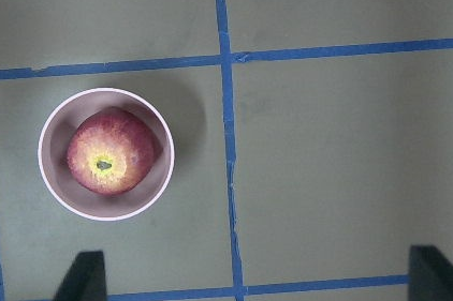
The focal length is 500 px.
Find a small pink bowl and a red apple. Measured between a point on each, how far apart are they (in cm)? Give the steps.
Small pink bowl: at (97, 207), depth ≈ 46.9 cm
Red apple: at (111, 151), depth ≈ 44.9 cm
Gap across the image ≈ 5.8 cm
Depth gap = 46.9 − 44.9 = 2.0 cm
Distance = √(gap across the image² + depth gap²) = √(5.8² + 2.0²) = 6.1 cm
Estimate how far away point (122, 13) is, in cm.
48.4
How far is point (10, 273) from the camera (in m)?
0.511
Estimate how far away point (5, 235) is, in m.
0.507
